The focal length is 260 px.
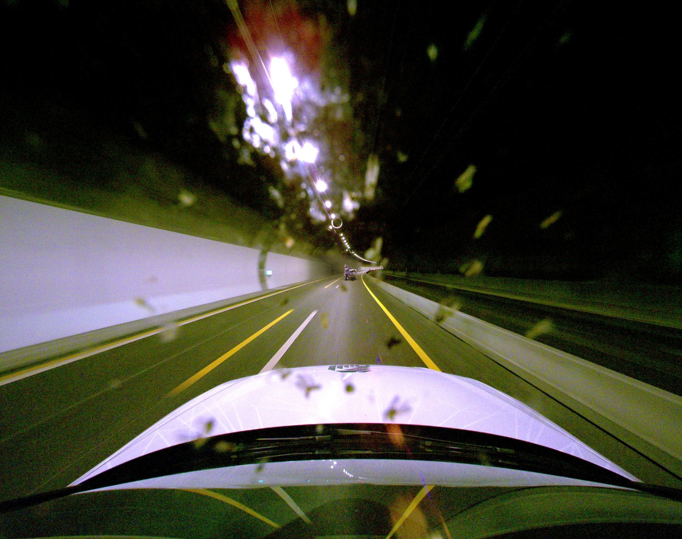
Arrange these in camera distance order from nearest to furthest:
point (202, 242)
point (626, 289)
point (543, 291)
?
point (626, 289), point (202, 242), point (543, 291)

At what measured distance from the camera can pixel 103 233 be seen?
23.2 ft

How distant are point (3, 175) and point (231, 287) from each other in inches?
397

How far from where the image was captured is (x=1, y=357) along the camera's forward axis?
14.7 feet

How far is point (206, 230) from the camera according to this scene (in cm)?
1164

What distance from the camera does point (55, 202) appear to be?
5.81 meters

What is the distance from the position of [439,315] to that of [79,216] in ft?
31.1

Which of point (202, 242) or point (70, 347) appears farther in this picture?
point (202, 242)

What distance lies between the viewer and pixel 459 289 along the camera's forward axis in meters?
17.4

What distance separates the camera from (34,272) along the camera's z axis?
5.62 m

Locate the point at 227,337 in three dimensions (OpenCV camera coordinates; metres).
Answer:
(-2.69, 1.56, 5.81)

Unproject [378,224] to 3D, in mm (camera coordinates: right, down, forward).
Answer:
(4777, -6275, 37480)

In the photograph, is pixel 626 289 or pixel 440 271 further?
pixel 440 271

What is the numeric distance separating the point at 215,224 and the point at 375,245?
5387 centimetres

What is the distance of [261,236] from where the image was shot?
17981mm

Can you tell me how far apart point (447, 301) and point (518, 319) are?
4.22m

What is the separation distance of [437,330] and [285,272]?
22095mm

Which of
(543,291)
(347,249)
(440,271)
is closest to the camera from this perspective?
(543,291)

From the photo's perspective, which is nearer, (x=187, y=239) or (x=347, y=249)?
(x=187, y=239)

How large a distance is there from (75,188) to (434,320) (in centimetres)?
961

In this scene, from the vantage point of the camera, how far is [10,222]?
5147 millimetres

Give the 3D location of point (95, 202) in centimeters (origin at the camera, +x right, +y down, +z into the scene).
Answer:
(-648, -167, 660)

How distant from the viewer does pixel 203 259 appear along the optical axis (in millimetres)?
12024
